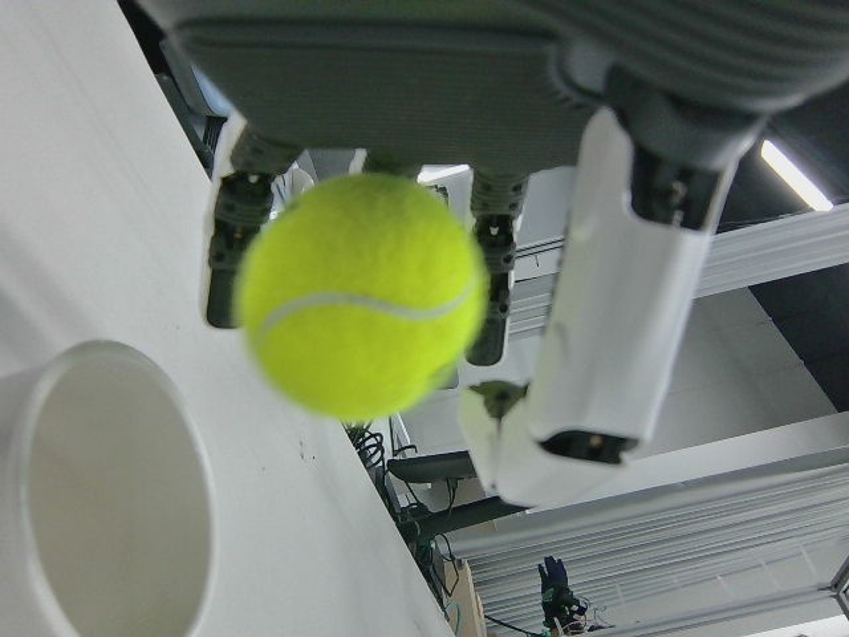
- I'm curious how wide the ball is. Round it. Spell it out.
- Five centimetres.
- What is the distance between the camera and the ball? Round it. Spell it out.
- Twelve centimetres.
